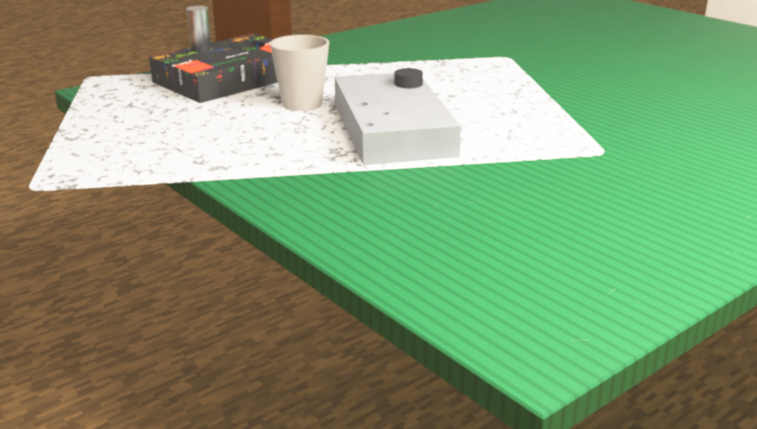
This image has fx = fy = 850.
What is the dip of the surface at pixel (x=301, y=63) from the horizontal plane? around 82°
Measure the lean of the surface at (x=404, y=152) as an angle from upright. around 0°
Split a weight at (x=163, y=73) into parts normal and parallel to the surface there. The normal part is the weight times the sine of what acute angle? around 0°
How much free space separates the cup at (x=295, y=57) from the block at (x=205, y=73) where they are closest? around 6.8 cm
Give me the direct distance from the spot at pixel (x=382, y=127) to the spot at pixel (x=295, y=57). around 20.0 cm
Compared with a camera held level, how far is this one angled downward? around 27°
